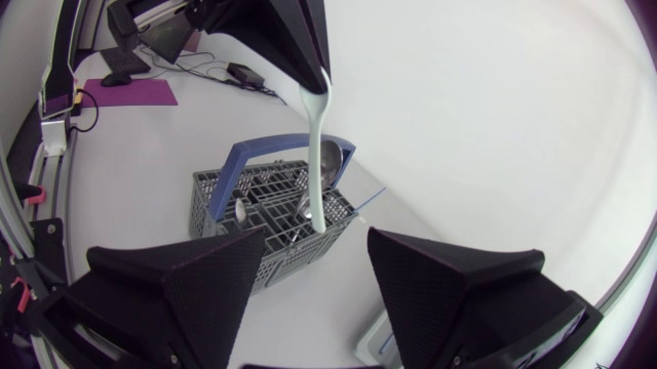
lens-to-surface at <271, 140> distance (cm)	22.7
the surface at <269, 219> z distance from camera (cm)	28.0
the surface at <346, 182> distance to camera (cm)	71.7
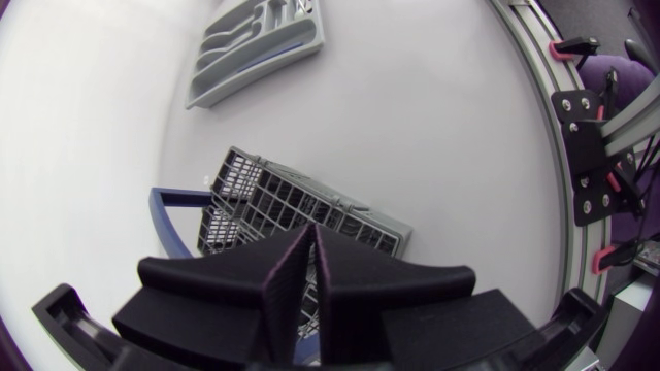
lens-to-surface at <406, 175> distance (cm)	28.0
the surface at <240, 74> z distance from camera (cm)	39.7
the surface at <431, 264> distance to camera (cm)	24.4
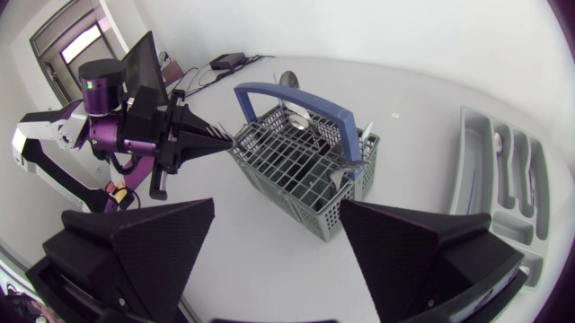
lens-to-surface at <439, 135> distance (cm)	36.2
the surface at <442, 144> z distance from camera (cm)	34.4
the surface at <187, 148> distance to camera (cm)	23.1
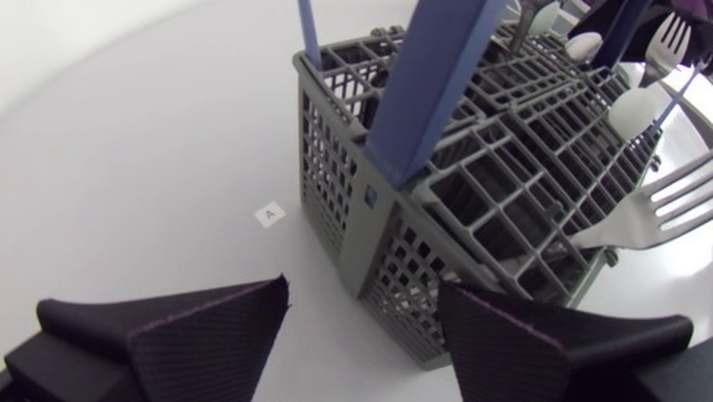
lens-to-surface at <222, 179> distance (cm)	23.7
the surface at <106, 165> z distance from camera (cm)	22.9
the surface at <596, 65> distance to camera (cm)	19.9
